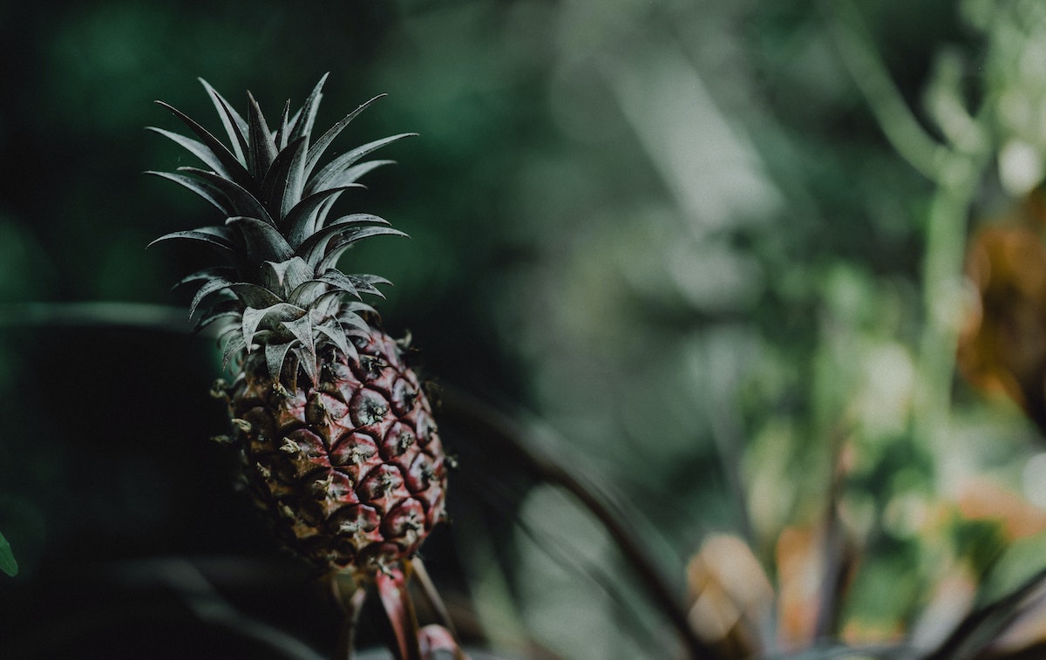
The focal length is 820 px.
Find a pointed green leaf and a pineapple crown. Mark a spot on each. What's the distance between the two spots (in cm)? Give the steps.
Pointed green leaf: at (346, 163), depth: about 36.3 cm
Pineapple crown: at (278, 234), depth: about 33.8 cm
Gap in the image plane: about 4.1 cm
Depth gap = 36.3 - 33.8 = 2.5 cm
Straight-line distance = sqrt(gap in the image plane^2 + depth gap^2) = sqrt(4.1^2 + 2.5^2) = 4.8 cm
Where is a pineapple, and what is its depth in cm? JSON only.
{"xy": [308, 343], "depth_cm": 32.5}
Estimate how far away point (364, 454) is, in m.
0.345
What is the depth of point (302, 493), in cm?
34.2
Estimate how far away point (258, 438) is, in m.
0.340
